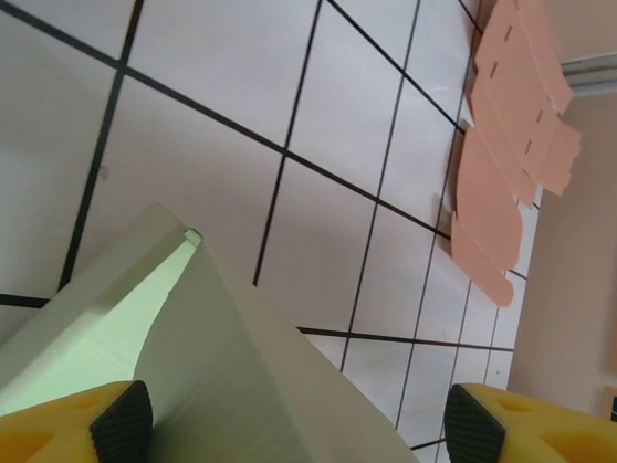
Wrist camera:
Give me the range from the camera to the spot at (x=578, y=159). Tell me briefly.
Roughly 65.4 cm.
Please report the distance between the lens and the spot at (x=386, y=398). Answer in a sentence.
I'd estimate 36.2 cm.
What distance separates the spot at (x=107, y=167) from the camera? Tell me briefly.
About 17.8 cm from the camera.
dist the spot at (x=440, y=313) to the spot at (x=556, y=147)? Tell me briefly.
32.7 cm or so.
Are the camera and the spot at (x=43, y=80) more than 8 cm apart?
Yes
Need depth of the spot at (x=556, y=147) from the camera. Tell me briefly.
59.3 cm.
